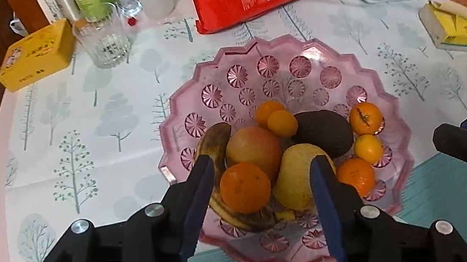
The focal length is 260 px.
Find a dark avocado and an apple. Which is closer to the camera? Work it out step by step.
Dark avocado: at (323, 132), depth ≈ 27.6 cm
Apple: at (255, 151), depth ≈ 24.9 cm
Depths: 24.9 < 27.6
Answer: apple
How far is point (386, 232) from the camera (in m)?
0.066
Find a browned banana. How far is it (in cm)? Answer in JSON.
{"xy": [214, 144], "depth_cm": 26.2}
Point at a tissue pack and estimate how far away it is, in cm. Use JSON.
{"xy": [451, 25], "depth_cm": 40.5}
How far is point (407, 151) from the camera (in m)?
0.250
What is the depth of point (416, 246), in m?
0.061
